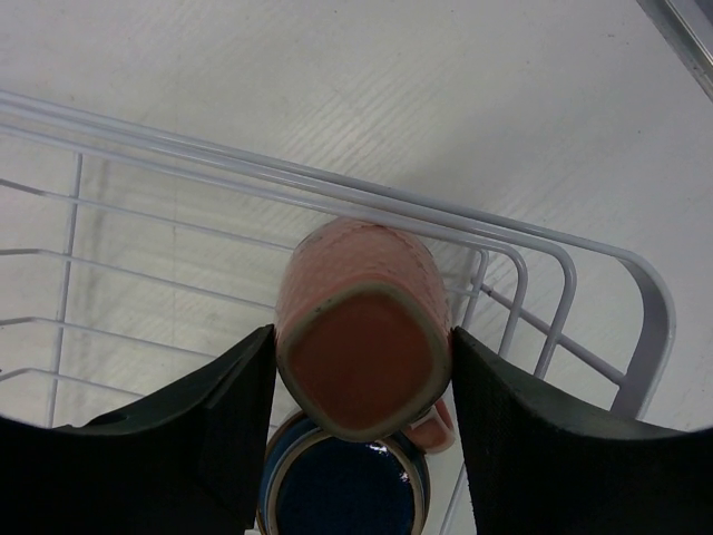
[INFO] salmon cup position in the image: (362, 334)
